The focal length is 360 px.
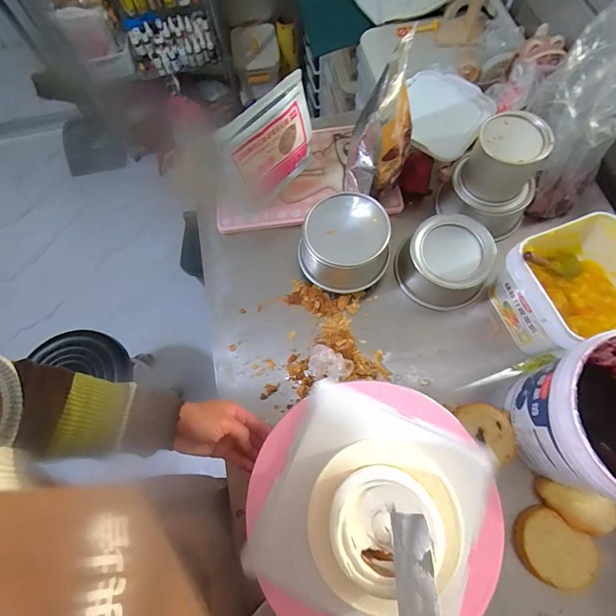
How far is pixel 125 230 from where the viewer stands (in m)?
1.677

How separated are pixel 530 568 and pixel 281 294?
0.540 meters

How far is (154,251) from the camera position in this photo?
1629 mm

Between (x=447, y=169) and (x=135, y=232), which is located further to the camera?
(x=135, y=232)

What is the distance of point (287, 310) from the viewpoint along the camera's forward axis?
2.118ft

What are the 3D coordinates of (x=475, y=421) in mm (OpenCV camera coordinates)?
(249, 169, 540)

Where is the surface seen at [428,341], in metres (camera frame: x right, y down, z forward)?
(0.212, 0.059, 0.640)

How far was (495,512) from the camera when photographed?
407 mm

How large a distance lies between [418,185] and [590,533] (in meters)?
0.604

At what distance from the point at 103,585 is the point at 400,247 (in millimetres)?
609

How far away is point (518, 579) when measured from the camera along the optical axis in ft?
1.614

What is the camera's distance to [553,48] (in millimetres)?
702

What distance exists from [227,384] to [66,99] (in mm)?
1809

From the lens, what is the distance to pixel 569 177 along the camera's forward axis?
0.600 m

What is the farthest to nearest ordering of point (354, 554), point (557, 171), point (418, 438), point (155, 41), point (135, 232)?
point (135, 232) > point (155, 41) > point (557, 171) > point (418, 438) > point (354, 554)

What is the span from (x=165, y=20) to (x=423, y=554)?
66.20 inches

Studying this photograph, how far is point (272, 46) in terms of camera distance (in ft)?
4.953

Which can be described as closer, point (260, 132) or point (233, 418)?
point (233, 418)

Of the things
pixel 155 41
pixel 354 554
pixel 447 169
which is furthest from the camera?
pixel 155 41

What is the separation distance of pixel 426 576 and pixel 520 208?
1.902 feet

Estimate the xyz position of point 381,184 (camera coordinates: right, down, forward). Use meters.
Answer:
(0.122, -0.206, 0.608)

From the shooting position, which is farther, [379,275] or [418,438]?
[379,275]

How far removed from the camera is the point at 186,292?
157.3cm
